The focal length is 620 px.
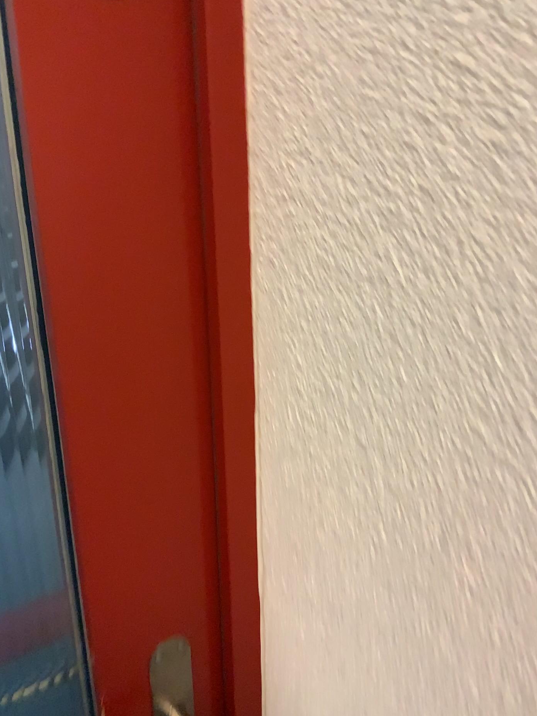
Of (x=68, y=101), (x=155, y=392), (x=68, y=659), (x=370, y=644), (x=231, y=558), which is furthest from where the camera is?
(x=68, y=659)

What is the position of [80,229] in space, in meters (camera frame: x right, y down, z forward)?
(-0.12, -0.08, 0.41)

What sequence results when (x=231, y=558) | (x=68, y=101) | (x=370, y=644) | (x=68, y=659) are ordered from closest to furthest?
(x=68, y=101), (x=370, y=644), (x=231, y=558), (x=68, y=659)

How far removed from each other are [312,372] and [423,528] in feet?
0.41

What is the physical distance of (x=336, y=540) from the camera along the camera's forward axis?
43cm

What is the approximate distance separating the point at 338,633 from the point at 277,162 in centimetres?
33

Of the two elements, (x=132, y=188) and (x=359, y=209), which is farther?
(x=132, y=188)

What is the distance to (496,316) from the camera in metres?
0.29

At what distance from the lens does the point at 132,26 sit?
0.39 meters

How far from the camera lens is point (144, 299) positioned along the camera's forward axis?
0.44 m

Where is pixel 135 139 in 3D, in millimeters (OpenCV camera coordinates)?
(-90, -148, 418)

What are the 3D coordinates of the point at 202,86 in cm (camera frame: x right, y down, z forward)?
(-4, -18, 41)

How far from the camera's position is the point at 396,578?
1.26 ft

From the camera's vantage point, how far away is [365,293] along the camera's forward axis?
36cm

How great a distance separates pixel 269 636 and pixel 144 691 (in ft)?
0.38

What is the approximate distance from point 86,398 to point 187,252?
126 millimetres

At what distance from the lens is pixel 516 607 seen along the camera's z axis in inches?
12.1

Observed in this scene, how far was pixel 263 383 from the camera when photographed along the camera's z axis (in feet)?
1.58

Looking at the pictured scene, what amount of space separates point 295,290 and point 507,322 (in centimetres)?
17

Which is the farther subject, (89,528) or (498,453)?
(89,528)

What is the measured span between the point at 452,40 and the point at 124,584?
44 centimetres

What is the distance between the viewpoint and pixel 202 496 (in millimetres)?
522
